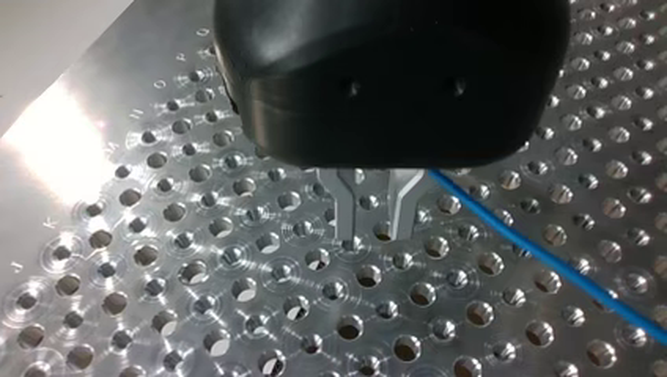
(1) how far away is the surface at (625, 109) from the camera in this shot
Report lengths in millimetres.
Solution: approx. 217 millimetres
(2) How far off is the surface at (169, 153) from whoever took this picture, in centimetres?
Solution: approx. 20.6 centimetres
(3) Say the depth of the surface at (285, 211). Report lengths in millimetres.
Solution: approx. 190 millimetres
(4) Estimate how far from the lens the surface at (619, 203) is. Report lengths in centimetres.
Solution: approx. 19.0 centimetres
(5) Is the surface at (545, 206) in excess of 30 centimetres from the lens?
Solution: no
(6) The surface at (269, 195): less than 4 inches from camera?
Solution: no
